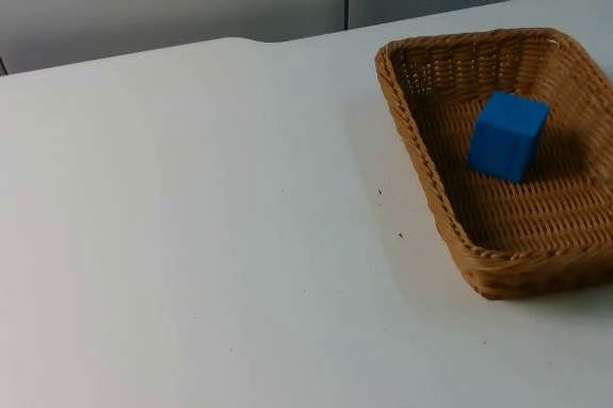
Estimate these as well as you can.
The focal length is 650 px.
[request] How wide does the blue cube measure?
[reply] 5.2 cm
[request] Along the viewing direction, how far away is the basket?
[reply] 55.0 cm
[request] need distance the basket @ <595, 210> to the blue cube @ <510, 123>
[reply] 10.3 cm
[request] Report the depth value at the blue cube.
[reply] 54.2 cm
